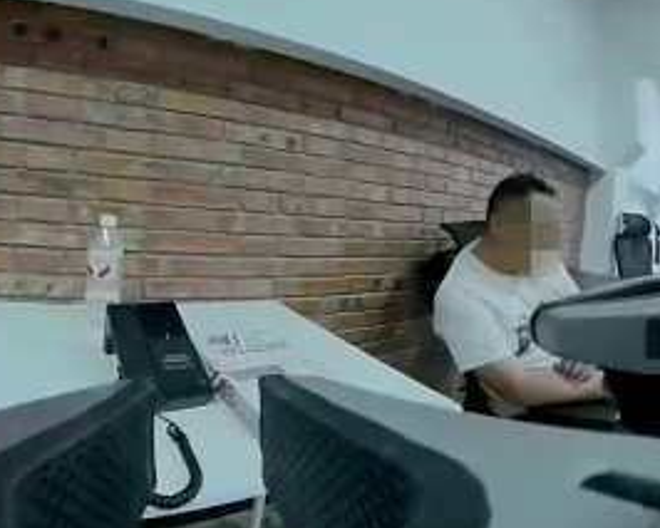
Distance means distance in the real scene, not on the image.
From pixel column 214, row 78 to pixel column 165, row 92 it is 140 mm.
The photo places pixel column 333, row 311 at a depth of 1226 mm.
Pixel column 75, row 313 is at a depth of 683 mm.
